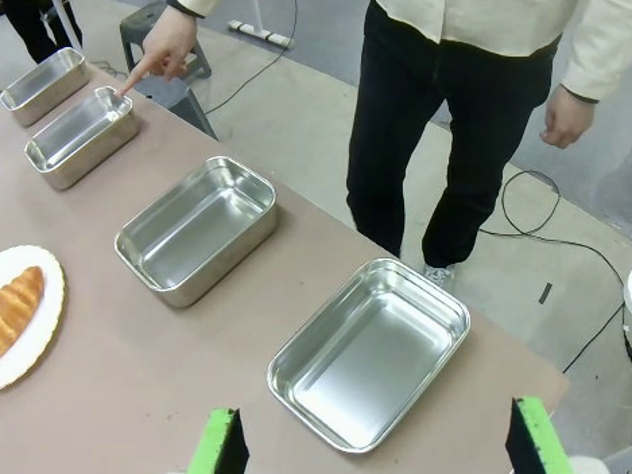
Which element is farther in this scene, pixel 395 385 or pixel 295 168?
pixel 295 168

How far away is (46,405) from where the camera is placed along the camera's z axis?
493 mm

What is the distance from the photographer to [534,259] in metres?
1.571

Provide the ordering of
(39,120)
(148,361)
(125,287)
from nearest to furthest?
(148,361) < (125,287) < (39,120)

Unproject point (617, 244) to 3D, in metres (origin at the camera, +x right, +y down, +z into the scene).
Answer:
(1.119, 0.007, 1.569)

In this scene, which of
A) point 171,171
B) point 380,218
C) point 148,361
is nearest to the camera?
point 148,361

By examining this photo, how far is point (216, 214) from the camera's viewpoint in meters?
0.631

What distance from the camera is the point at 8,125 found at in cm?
86.1

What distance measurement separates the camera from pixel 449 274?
4.941 feet

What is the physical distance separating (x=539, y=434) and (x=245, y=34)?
2872 millimetres

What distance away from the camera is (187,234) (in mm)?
617

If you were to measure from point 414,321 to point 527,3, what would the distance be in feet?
1.616

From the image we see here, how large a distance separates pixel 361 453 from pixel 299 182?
60.88 inches

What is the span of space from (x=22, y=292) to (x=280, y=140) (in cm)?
161.9

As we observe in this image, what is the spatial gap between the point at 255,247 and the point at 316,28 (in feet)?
7.763

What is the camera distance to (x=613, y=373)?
1284mm

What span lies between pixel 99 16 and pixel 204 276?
3.452 meters

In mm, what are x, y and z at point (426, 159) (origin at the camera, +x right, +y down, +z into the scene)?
(442, -318, 1916)

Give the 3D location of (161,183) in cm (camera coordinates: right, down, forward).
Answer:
(-22.6, -8.0, 68.4)

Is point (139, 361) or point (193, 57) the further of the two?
point (193, 57)

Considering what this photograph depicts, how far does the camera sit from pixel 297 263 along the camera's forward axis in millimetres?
573

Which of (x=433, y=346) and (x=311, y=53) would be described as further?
(x=311, y=53)

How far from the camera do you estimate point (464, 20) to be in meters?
0.689
